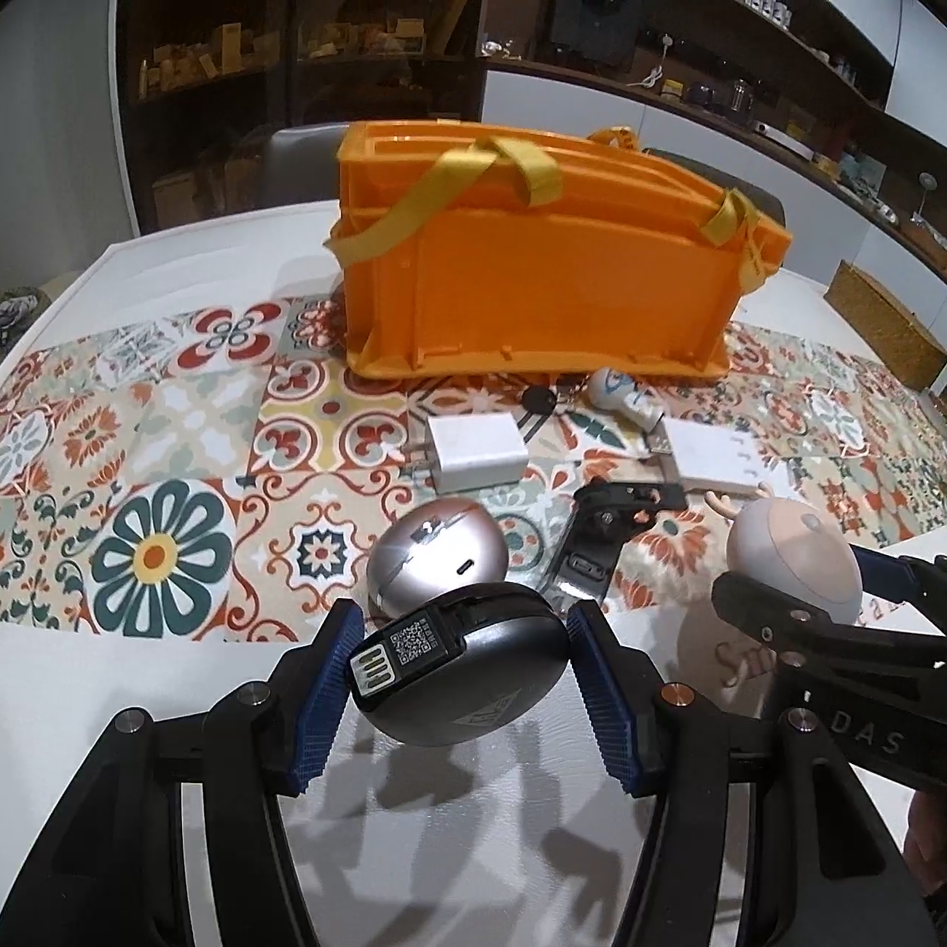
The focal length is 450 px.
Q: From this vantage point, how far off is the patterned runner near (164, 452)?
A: 22.9 centimetres
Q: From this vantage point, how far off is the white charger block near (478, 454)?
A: 21.9 centimetres
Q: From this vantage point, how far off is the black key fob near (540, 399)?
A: 27.7 centimetres
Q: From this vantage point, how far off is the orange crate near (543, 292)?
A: 24.5 centimetres
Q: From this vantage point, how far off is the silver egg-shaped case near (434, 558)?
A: 17.5 centimetres
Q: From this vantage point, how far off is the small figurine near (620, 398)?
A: 26.6 centimetres
